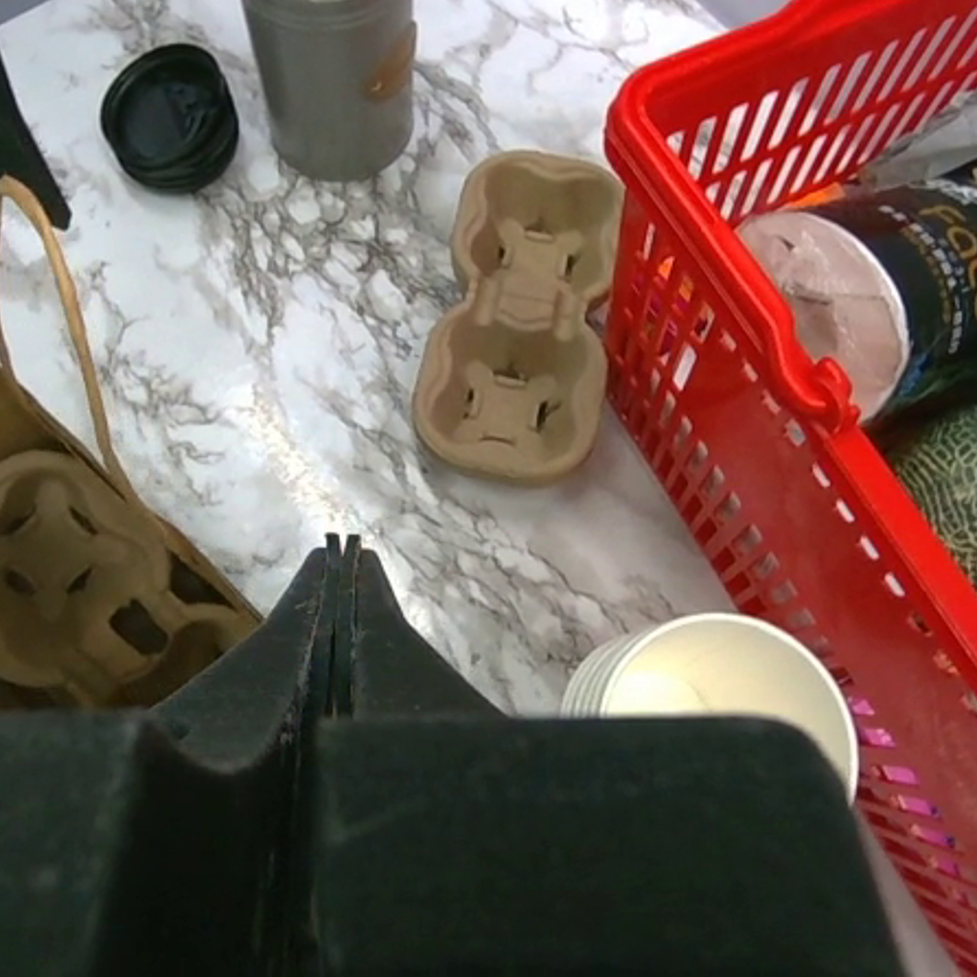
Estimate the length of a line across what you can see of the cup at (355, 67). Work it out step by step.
Real span ≈ 9.7 cm
Edge pixels: (258, 71), (409, 65)
Apparent span = √((409 − 258)² + (71 − 65)²) = 151 px
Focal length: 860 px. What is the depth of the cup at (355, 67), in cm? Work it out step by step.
Depth = focal length × real span / apparent span = 860 × 9.7 / 151 = 55.2 cm
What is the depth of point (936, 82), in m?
0.413
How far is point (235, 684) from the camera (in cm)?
8.8
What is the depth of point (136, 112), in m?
0.597
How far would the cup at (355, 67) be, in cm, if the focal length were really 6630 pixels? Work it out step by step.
Depth = focal length × real span / apparent span = 6630 × 9.7 / 151 = 425.9 cm
